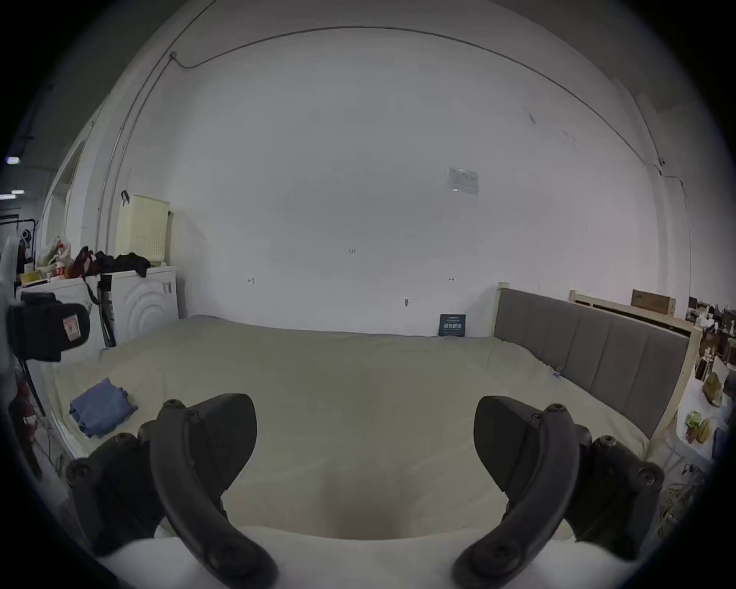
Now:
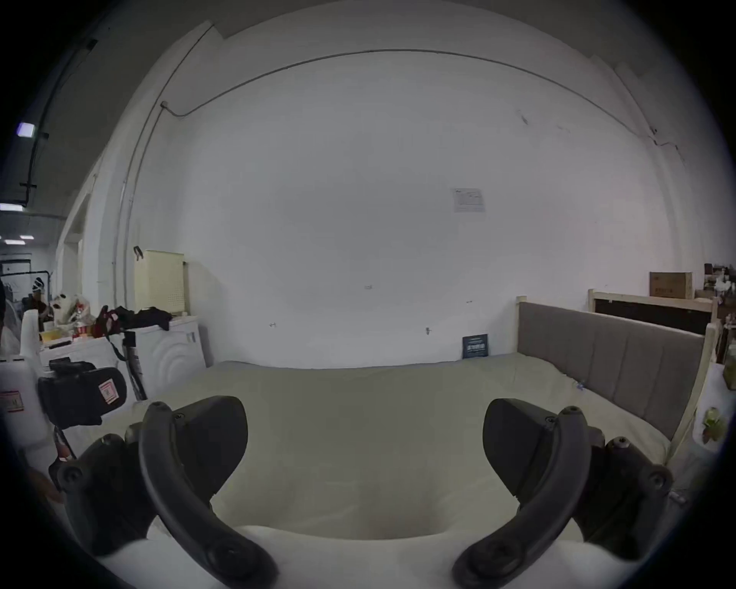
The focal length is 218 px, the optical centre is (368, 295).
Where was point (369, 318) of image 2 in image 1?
[348, 283]
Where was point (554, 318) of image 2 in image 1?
[535, 305]
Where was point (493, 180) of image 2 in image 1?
[491, 167]
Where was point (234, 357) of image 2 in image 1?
[208, 312]
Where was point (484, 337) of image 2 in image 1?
[462, 317]
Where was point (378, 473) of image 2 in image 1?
[342, 432]
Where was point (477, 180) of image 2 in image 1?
[475, 164]
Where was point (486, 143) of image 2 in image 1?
[489, 132]
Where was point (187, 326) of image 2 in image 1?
[164, 275]
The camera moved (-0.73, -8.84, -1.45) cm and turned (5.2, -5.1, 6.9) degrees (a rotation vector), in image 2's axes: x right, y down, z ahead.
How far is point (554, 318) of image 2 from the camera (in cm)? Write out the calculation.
In image 1: (535, 305)
Lens distortion: too large to triangulate
Depth ≈ 78.5 cm
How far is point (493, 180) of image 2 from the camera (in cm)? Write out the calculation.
In image 1: (491, 167)
Lens distortion: too large to triangulate
Depth ≈ 118.7 cm
